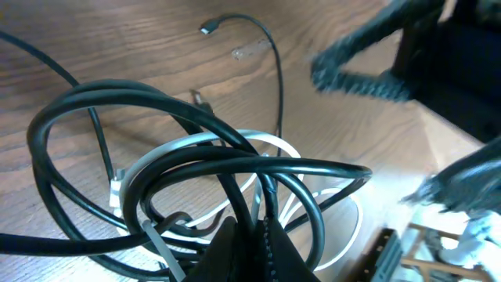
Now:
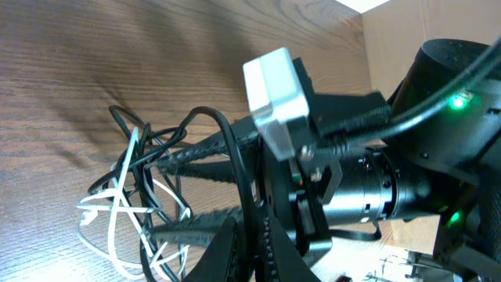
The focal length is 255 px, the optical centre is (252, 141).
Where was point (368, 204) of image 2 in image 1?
out of view
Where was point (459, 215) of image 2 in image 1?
moved
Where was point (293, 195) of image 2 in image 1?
out of view
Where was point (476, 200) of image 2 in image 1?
moved
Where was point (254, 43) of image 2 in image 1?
out of view
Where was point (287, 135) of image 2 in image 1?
moved
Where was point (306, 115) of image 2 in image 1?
moved
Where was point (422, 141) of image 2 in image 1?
moved
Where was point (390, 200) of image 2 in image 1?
out of view
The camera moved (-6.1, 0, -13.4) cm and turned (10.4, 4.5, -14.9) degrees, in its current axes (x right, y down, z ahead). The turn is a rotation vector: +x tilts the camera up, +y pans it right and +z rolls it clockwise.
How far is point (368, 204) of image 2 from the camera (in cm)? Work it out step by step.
Match in image 1: out of view, so can't triangulate
Estimated depth: about 16.0 cm
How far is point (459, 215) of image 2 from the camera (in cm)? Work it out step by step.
Match in image 1: it moved, so can't triangulate
Estimated depth: about 15.4 cm
